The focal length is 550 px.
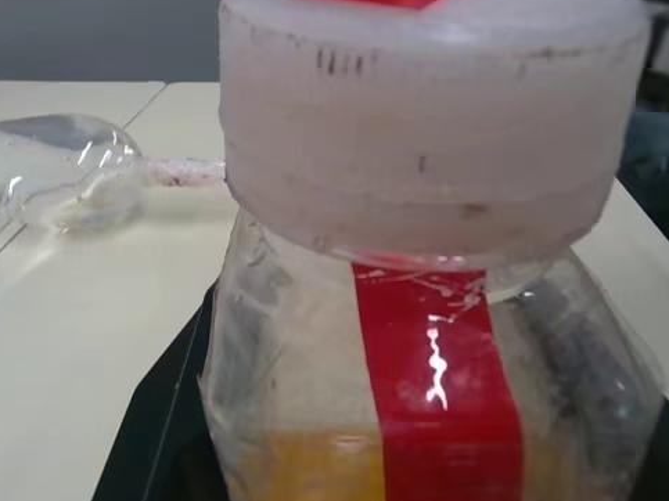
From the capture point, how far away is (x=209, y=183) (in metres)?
0.32

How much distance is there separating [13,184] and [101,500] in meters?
0.32

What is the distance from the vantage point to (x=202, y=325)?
0.07 m

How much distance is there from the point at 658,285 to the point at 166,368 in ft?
0.98

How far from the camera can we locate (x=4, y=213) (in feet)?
1.09

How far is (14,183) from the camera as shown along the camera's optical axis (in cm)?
32.0

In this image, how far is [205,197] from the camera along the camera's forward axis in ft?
1.21

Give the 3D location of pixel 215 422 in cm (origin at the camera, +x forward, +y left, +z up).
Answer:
(6.3, 1.4, -2.0)

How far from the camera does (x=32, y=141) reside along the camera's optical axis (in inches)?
12.35

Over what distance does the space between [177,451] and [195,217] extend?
30.0 centimetres

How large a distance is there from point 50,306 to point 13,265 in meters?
0.05

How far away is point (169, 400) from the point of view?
65mm

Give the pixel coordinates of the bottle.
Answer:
[428, 375]

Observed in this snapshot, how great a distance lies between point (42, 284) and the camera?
0.29 m

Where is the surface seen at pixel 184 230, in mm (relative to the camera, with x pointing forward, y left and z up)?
(335, 92, 12)

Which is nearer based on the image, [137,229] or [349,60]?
[349,60]
